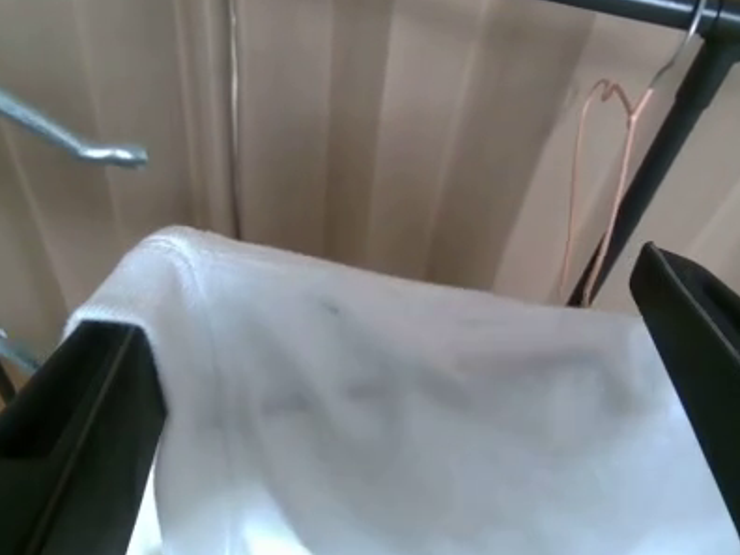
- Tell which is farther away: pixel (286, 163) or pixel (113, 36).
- Pixel (286, 163).
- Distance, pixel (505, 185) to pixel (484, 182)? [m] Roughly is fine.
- Roughly 0.03 metres.
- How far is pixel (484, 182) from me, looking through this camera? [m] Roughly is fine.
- Estimated at 0.80 metres.
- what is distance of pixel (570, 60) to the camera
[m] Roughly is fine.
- Estimated at 0.65 metres.
